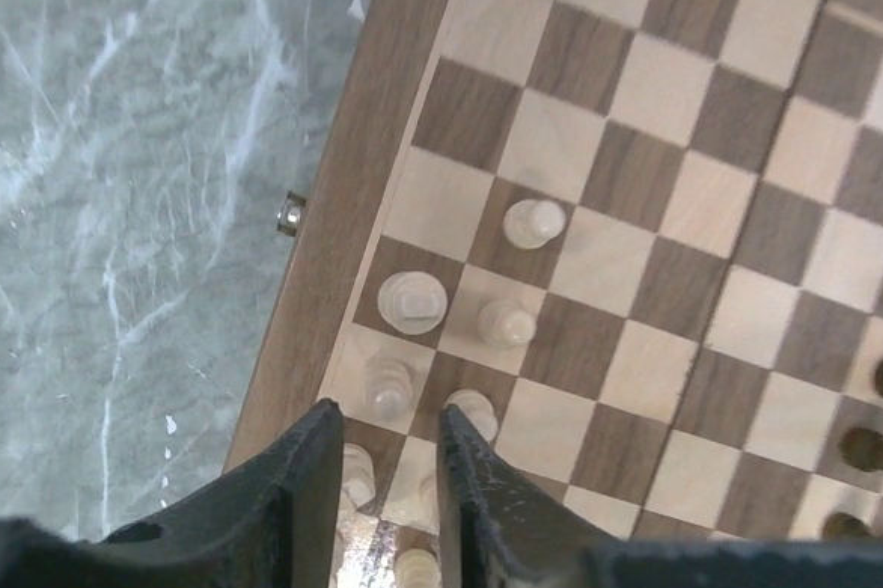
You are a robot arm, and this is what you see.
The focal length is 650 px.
What's the straight-line gap from fingertip to the board at [730, 118]?
1) 43.0 cm 2) 26.6 cm 3) 16.4 cm 4) 69.7 cm
Answer: 3) 16.4 cm
